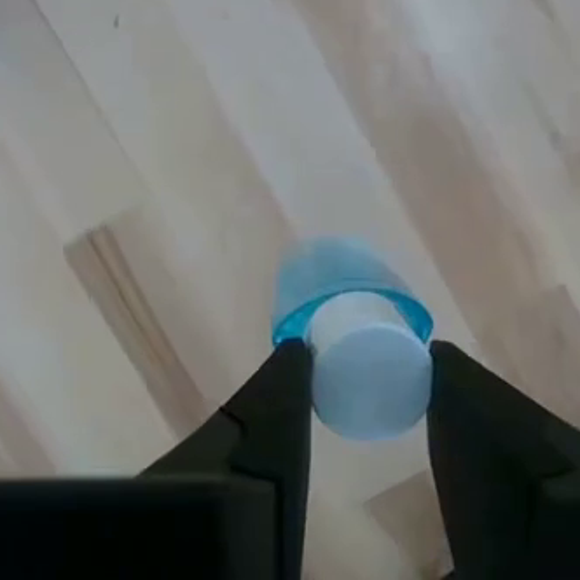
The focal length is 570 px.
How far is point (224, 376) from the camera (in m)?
0.238
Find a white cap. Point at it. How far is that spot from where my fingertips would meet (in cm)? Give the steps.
Where the fingertips would meet: pixel (369, 364), depth ~ 10.9 cm
White cap: pixel (371, 353), depth ~ 9.5 cm
Forward = object depth - fingertip depth = 9.5 - 10.9 = -1.4 cm
Right of the fingertips ~ -0.1 cm
Down from the fingertips ~ -0.4 cm
Distance = sqrt(forward**2 + right**2 + down**2) = sqrt((-1.4)**2 + (-0.1)**2 + (-0.4)**2) = 1.5 cm
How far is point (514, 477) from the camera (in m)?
0.064
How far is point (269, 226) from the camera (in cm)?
23.1
